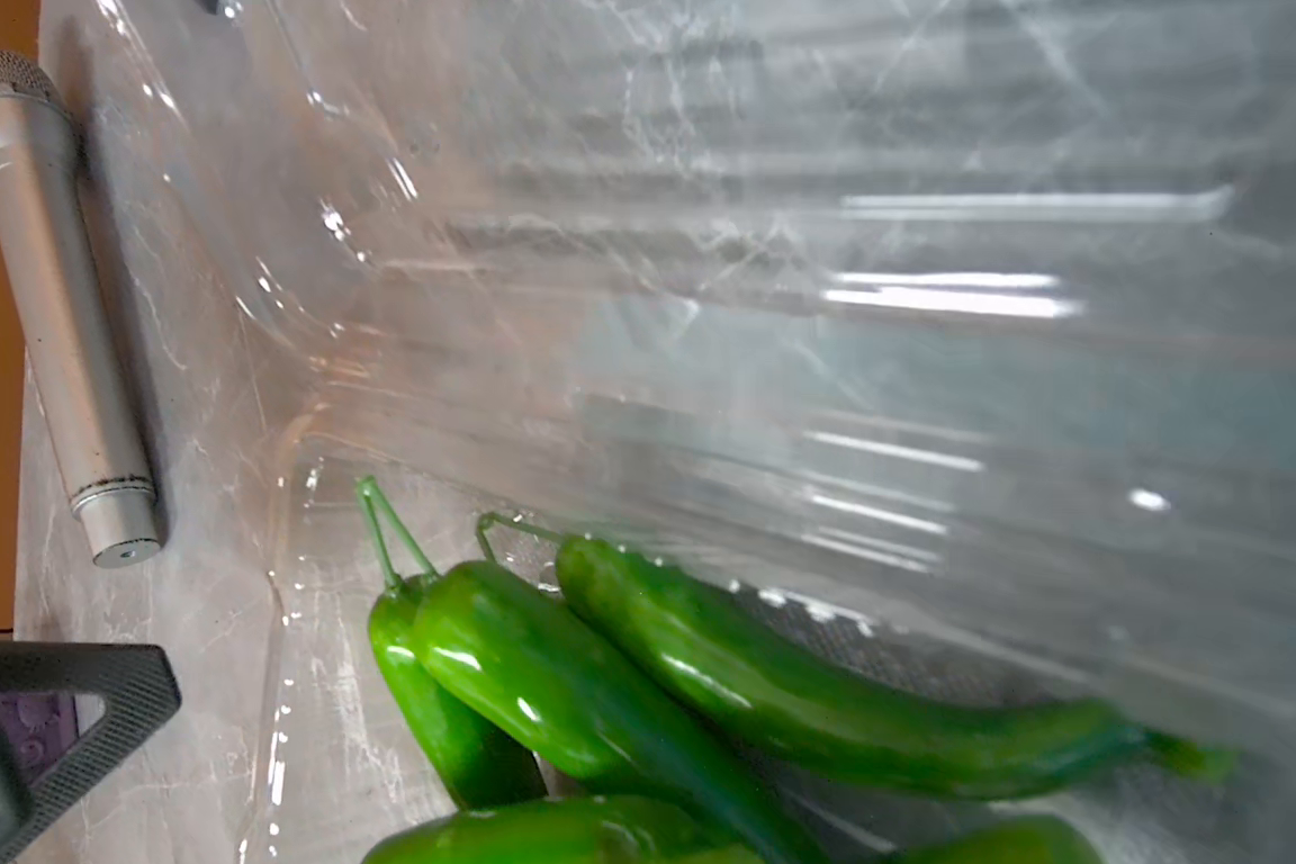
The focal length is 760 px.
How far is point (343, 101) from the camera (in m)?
0.231
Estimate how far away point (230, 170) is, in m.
0.277
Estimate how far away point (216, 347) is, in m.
0.289
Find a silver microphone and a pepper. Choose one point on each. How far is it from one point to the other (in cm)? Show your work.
Silver microphone: pixel (11, 125), depth ≈ 33.3 cm
Pepper: pixel (513, 654), depth ≈ 13.0 cm
Offset in the image plane ≈ 29.9 cm
Depth offset = 33.3 - 13.0 = 20.3 cm
Total distance = √(offset in the image plane² + depth offset²) = √(29.9² + 20.3²) = 36.1 cm
